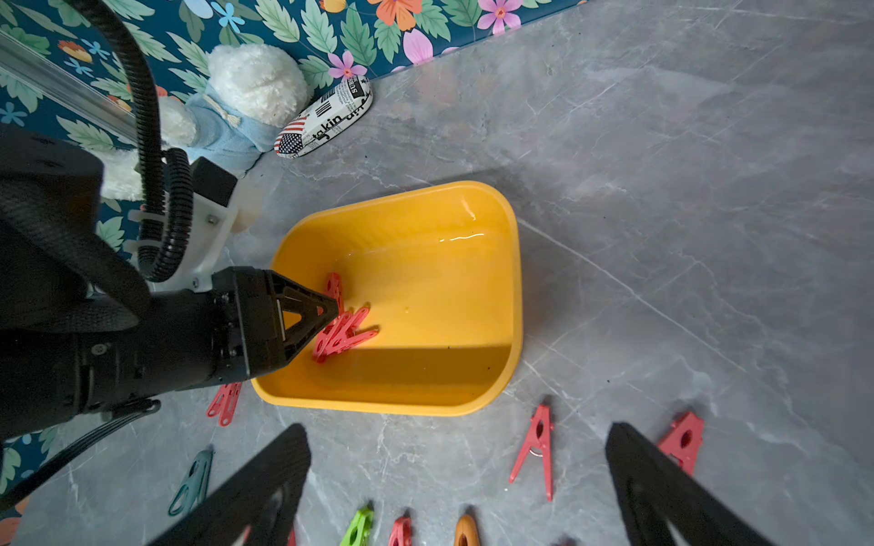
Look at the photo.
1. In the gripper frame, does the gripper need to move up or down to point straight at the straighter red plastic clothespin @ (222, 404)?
down
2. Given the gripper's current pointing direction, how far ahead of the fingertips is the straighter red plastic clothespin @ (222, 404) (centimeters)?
17.4 cm
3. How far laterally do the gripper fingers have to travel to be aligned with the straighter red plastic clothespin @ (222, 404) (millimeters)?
252 mm left
